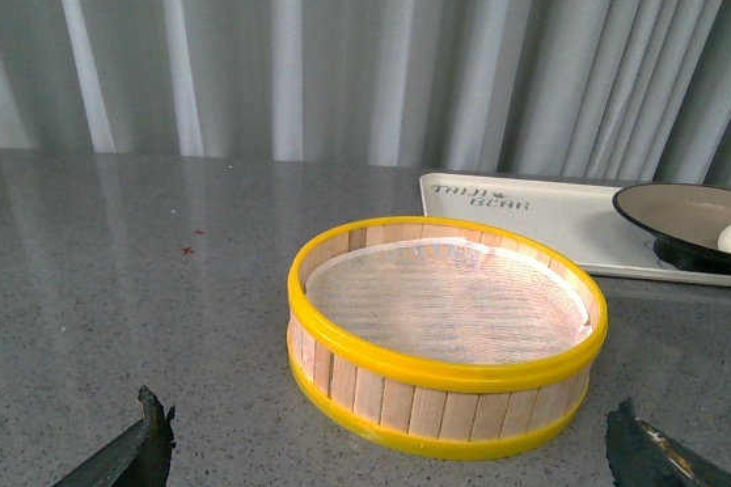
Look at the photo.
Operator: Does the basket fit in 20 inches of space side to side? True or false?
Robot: true
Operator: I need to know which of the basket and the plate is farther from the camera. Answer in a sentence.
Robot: Between the basket and the plate, the object deeper in the scene is the plate.
